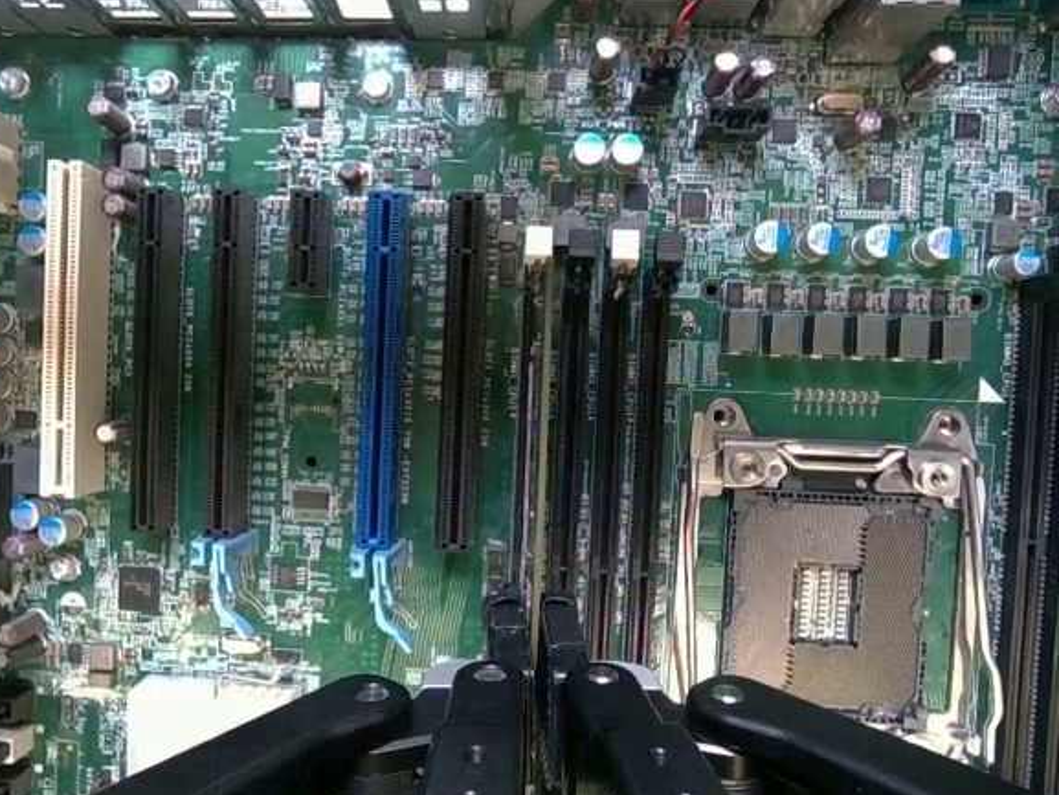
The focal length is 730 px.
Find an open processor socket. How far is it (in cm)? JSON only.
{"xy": [839, 571], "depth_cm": 18.2}
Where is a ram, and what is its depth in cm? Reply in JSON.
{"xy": [533, 425], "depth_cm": 18.7}
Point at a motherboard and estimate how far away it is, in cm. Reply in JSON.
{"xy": [298, 571], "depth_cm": 19.4}
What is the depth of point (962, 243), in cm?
18.0
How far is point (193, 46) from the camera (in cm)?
19.1
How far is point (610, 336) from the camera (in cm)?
18.3
